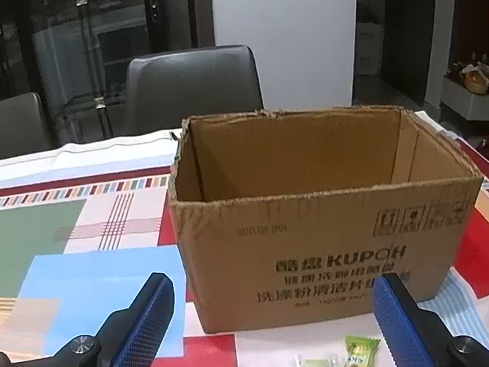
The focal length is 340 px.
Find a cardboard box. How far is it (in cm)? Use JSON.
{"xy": [291, 209], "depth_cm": 20.7}
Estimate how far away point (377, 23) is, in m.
3.108
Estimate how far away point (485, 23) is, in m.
1.938
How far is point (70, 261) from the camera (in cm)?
35.6
